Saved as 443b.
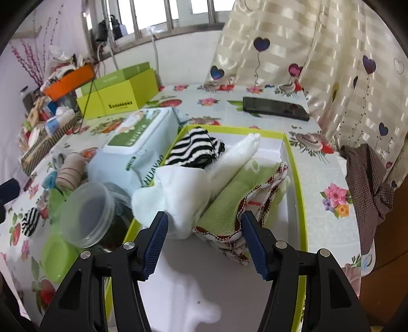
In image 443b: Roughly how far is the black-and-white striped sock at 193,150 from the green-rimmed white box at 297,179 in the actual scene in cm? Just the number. 11.8
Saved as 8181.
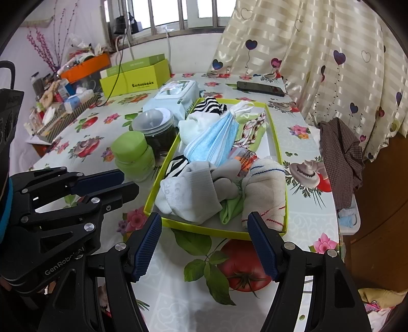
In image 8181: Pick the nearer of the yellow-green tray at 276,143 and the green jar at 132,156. green jar
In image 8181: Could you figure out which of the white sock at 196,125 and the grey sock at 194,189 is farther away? white sock
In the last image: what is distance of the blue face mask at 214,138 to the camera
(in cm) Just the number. 19.8
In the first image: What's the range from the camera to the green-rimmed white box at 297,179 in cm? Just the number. 14.8
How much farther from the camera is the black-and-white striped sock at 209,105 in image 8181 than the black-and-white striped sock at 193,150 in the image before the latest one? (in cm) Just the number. 10.2
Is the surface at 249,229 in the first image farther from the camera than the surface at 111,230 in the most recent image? no
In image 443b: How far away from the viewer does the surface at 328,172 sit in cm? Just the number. 18.5
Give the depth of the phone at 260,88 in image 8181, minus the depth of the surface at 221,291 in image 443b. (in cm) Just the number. 33.6
